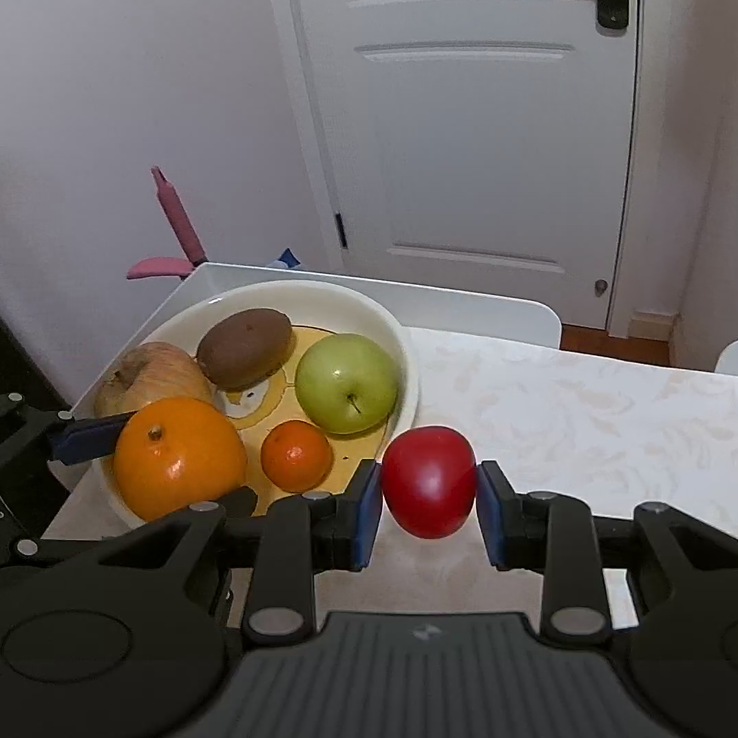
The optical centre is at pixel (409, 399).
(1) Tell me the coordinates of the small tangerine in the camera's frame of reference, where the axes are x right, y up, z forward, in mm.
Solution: (-62, -51, 243)
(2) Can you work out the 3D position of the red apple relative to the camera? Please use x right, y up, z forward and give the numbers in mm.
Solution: (1, -33, 128)
